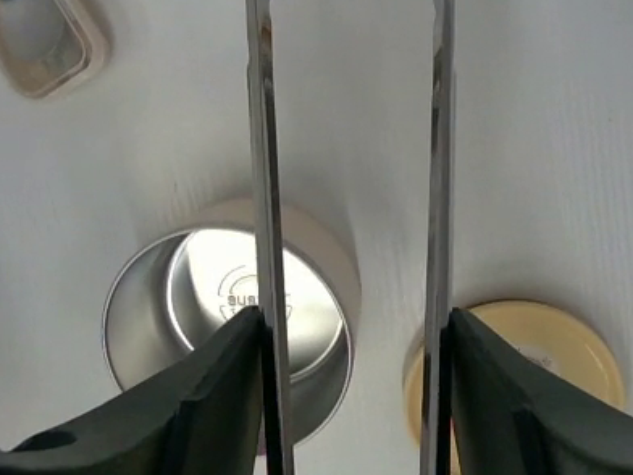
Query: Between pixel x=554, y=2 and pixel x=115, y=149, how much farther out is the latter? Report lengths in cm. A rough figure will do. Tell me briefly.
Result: Roughly 5 cm.
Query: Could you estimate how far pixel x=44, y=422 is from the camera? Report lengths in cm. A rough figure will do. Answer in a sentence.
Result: Its depth is about 39 cm.
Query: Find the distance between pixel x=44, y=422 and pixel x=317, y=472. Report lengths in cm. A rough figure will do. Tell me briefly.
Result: About 17 cm, straight-line.
